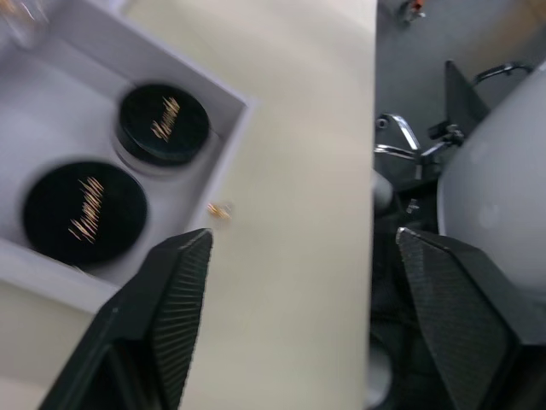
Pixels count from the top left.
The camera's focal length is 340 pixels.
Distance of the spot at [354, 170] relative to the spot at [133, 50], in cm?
20 cm

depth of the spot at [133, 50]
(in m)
That's 0.19 m.

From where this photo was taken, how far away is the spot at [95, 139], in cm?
Depth: 20 cm.

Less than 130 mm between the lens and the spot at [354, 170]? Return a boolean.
False

